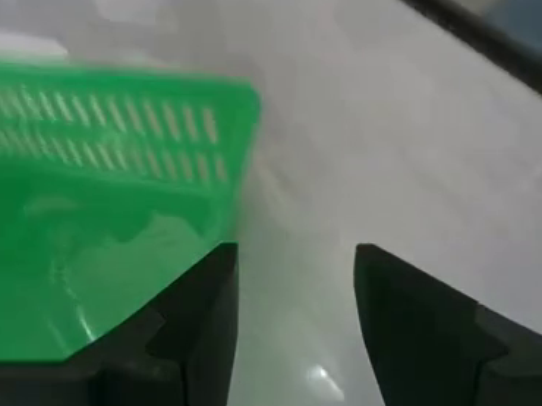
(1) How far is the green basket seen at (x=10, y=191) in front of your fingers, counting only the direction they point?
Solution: The green basket seen at (x=10, y=191) is 94 mm ahead.
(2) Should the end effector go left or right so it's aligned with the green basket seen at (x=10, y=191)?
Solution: Left for the green basket seen at (x=10, y=191).
